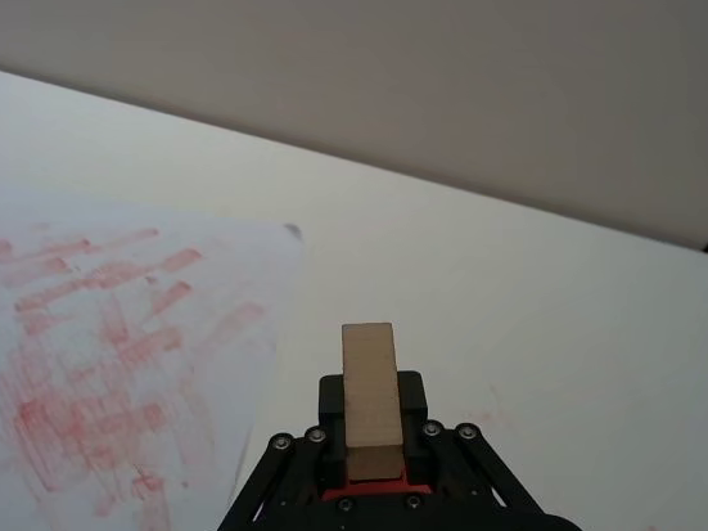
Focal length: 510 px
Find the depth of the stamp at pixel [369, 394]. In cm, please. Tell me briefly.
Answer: The distance from the camera to the stamp at pixel [369, 394] is 15.9 centimetres.
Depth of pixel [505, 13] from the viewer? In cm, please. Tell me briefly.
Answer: Measured from the camera, pixel [505, 13] is 29.6 centimetres away.
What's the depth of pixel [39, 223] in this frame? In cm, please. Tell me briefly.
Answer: In camera coordinates, pixel [39, 223] has a depth of 30.8 centimetres.
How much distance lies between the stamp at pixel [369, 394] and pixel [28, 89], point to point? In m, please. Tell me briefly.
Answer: The distance from the stamp at pixel [369, 394] to pixel [28, 89] is 0.406 metres.
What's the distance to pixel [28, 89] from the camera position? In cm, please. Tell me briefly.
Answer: Seen from the camera, pixel [28, 89] lies at a depth of 40.4 centimetres.
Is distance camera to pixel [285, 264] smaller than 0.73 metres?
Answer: yep
